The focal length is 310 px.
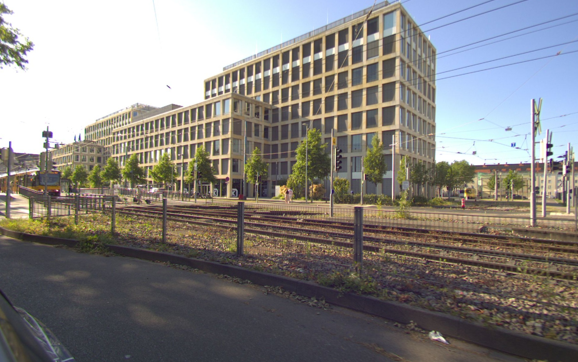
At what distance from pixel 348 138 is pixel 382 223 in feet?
139

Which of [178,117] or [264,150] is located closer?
[264,150]

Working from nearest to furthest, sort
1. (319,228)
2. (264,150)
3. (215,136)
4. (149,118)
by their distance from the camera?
(319,228), (215,136), (264,150), (149,118)

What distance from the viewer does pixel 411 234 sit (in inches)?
388

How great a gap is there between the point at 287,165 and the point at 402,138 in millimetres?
22692

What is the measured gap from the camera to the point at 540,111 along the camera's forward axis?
1081 centimetres

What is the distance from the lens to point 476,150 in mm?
30327

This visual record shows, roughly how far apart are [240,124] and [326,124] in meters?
16.6

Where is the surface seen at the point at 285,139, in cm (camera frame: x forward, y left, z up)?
(6214, 83, 824)

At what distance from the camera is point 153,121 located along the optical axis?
251ft

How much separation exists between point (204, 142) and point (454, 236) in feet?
191

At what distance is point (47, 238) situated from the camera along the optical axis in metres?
7.92

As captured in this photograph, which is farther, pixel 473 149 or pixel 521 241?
pixel 473 149

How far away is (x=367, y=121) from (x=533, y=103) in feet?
135

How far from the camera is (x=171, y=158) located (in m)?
70.8

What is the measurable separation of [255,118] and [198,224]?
170 ft

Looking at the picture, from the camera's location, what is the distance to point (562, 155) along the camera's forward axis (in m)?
39.1

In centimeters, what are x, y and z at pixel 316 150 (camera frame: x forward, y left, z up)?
(3535, -314, 343)

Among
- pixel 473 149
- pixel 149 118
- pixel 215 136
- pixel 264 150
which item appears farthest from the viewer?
pixel 149 118

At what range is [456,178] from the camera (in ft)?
180

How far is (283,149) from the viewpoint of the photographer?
6295cm

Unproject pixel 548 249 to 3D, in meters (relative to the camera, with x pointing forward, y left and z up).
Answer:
(7.28, -6.10, -1.56)
